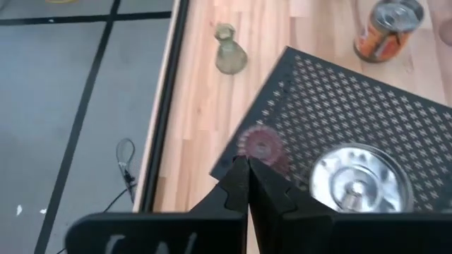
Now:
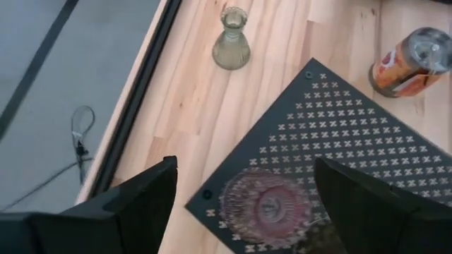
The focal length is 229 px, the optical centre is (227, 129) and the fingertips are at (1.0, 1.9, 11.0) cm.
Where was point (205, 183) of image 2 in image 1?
[222, 154]
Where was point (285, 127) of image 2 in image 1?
[274, 102]
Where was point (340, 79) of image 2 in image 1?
[314, 58]
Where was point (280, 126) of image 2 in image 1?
[269, 102]
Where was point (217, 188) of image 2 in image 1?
[230, 156]
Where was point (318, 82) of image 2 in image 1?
[296, 64]
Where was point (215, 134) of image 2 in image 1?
[230, 128]
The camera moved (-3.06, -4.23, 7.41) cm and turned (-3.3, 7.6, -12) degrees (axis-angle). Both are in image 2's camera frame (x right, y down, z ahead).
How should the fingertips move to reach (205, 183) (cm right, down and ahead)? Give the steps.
Same point in image 1: (222, 154)
Lens distortion: small
With the camera's turn undone = (222, 154) rotated by (3.3, -7.6, 12) degrees = (188, 136)
Shift in y = 136 - 183 = -47 px
Pixels from centre = 136 - 129 = 7 px
Depth = (focal length · move down - pixels from centre · move ahead) / shift = (229 · (-4.23) - 7 · 7.41) / (-47) = (-968.67 - 51.87) / (-47) = -1020.54 / (-47) = 21.7 cm
Right of the camera = (x - centre x) · depth / focal length = (205 - 227) · 21.7 / 229 = -2.1 cm
Down from the camera = (y - centre y) · depth / focal length = (183 - 129) · 21.7 / 229 = 5.1 cm
Offset = (right, down, depth) - fingertips = (-2.1, 5.1, 21.7) - (1.0, 1.9, 11.0) = (-3.1, 3.2, 10.7) cm
Between the fingers? no
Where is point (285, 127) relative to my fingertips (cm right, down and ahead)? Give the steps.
Same point in image 1: (274, 102)
Lens distortion: small
With the camera's turn undone = (274, 102) rotated by (3.3, -7.6, 12) degrees = (249, 96)
Shift in x = 249 - 285 = -36 px
Pixels from centre = 249 - 227 = 22 px
Depth = (focal length · move right - pixels from centre · move ahead) / shift = (229 · (-3.06) - 22 · 7.41) / (-36) = (-700.74 - 163.02) / (-36) = -863.76 / (-36) = 24.0 cm
Right of the camera = (x - centre x) · depth / focal length = (285 - 227) · 24.0 / 229 = 6.1 cm
Down from the camera = (y - centre y) · depth / focal length = (127 - 129) · 24.0 / 229 = -0.2 cm
Offset = (right, down, depth) - fingertips = (6.1, -0.2, 24.0) - (1.0, 1.9, 11.0) = (5.1, -2.1, 13.0) cm
Between the fingers? no
